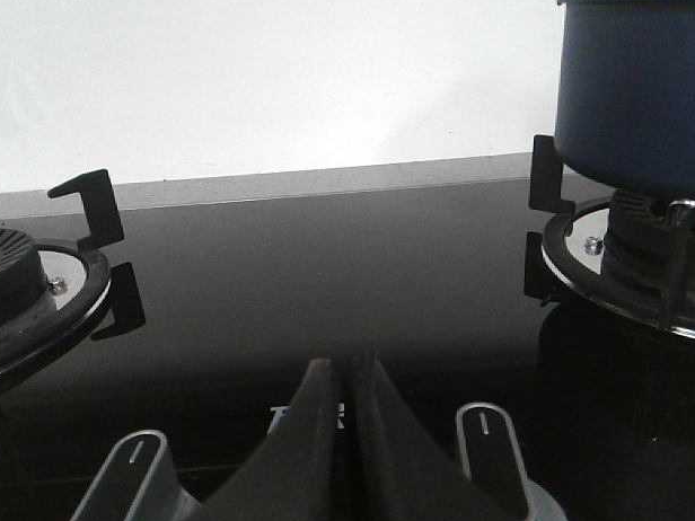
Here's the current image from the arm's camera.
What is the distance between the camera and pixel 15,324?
about 0.295 m
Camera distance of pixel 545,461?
about 0.203 m
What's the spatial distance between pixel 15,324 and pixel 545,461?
about 0.264 m
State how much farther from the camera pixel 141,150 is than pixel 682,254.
about 0.301 m
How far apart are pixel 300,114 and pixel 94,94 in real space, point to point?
about 0.190 m
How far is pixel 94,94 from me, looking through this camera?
about 0.512 m
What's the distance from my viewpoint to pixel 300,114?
about 0.527 m
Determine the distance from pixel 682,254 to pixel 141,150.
about 0.466 m
